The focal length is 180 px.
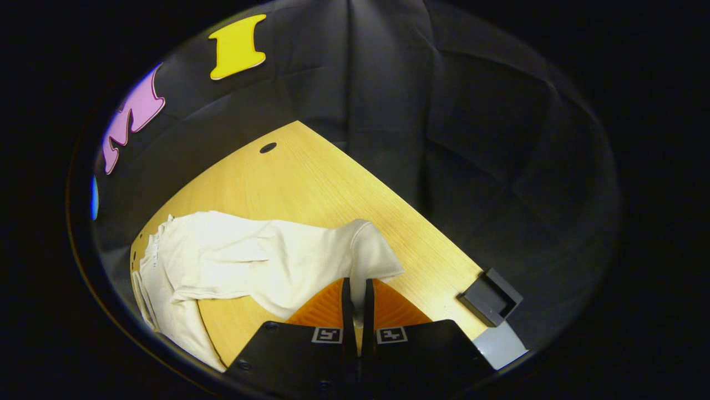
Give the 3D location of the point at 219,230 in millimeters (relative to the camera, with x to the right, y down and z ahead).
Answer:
(-220, 48, 223)

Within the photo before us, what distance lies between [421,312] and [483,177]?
1.606 feet

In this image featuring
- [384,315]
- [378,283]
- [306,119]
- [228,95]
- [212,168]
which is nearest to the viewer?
[384,315]

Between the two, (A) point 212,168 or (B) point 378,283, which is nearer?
(B) point 378,283

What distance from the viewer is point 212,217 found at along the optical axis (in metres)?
0.236

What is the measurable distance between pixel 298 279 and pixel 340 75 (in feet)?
2.265

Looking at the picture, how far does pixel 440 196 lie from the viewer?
22.95 inches

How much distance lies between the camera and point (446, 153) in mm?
477

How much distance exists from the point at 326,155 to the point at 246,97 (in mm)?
399

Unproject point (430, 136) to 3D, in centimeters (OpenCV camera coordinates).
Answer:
(23.6, -24.4, 49.0)

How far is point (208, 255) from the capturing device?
18.4 cm

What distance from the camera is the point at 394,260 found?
0.515ft

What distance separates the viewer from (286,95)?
0.478 meters

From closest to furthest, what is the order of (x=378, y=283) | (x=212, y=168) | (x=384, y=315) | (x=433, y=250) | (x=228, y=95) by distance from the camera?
1. (x=384, y=315)
2. (x=378, y=283)
3. (x=433, y=250)
4. (x=228, y=95)
5. (x=212, y=168)

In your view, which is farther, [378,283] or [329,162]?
[329,162]

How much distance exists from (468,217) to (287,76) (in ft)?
2.694

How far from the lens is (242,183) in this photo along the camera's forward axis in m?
0.349

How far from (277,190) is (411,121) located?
1.529ft

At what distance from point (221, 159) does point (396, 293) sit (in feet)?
2.288

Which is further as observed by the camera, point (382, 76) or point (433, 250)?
point (382, 76)

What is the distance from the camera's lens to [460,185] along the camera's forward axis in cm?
49.3

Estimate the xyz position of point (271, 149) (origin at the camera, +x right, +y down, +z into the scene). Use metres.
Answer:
(-0.240, -0.178, 0.443)

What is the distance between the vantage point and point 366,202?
0.257 m
